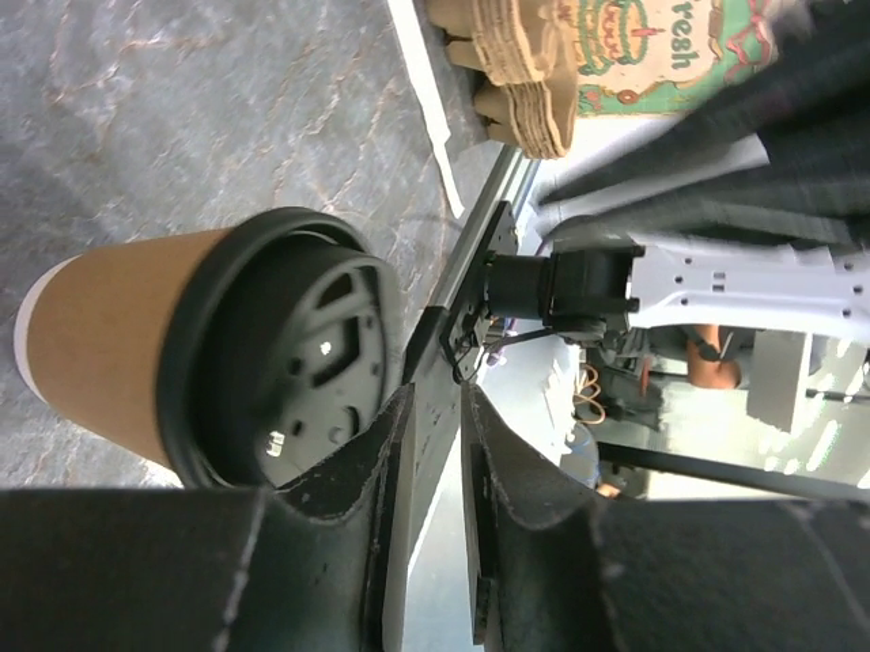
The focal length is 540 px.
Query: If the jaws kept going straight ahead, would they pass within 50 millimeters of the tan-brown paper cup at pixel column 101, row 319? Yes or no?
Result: no
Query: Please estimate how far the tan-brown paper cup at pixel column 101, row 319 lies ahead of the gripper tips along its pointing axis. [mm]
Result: approx. 9 millimeters
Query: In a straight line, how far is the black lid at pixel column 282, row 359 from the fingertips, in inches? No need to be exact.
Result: approx. 2 inches
